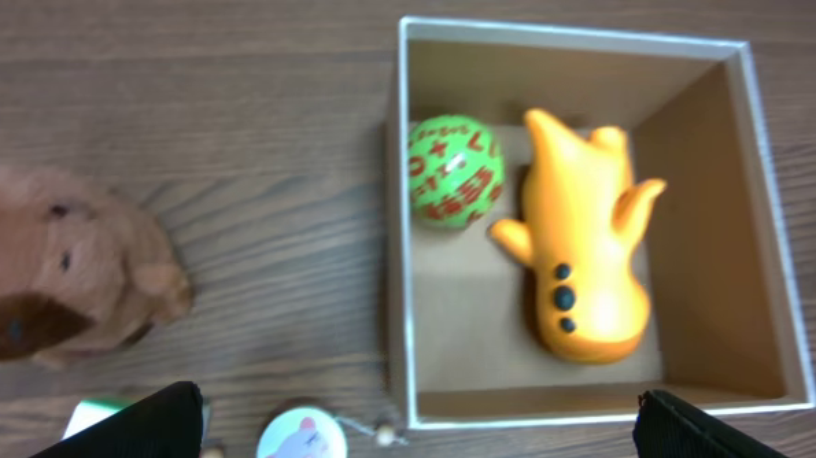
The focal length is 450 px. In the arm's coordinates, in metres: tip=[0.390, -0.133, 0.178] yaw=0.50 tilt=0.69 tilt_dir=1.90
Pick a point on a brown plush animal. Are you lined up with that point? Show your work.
Brown plush animal: pixel (84, 279)
Spot straight below the gripper: (378, 368)
Error right in the image ≈ -0.124 m
Error up in the image ≈ 0.037 m
Image right, in the arm's axes = (cos(yaw), sin(yaw)) = (cos(0.50), sin(0.50)) = (0.878, 0.479)
Image up, in the arm's axes = (-sin(yaw), cos(yaw)) = (-0.479, 0.878)
Move = error right × image right + error up × image up = -0.124 × (0.878, 0.479) + 0.037 × (-0.479, 0.878) = (-0.127, -0.027) m
Goal = tip + move = (0.390, -0.133) + (-0.127, -0.027) = (0.263, -0.160) m
Length of the move = √((-0.127)² + (-0.027)²) = 0.130 m
Lined up (within 0.02 m)? 0.130 ≥ 0.02, so no
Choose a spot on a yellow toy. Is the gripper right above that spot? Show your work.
Yellow toy: pixel (575, 240)
Spot straight below the gripper: (378, 368)
Error right in the image ≈ 0.104 m
Error up in the image ≈ 0.072 m
Image right, in the arm's axes = (cos(yaw), sin(yaw)) = (cos(0.50), sin(0.50)) = (0.878, 0.479)
Image up, in the arm's axes = (-sin(yaw), cos(yaw)) = (-0.479, 0.878)
Move = error right × image right + error up × image up = 0.104 × (0.878, 0.479) + 0.072 × (-0.479, 0.878) = (0.057, 0.113) m
Goal = tip + move = (0.390, -0.133) + (0.057, 0.113) = (0.447, -0.020) m
Length of the move = √(0.057² + 0.113²) = 0.127 m
Lined up (within 0.02 m)? 0.127 ≥ 0.02, so no
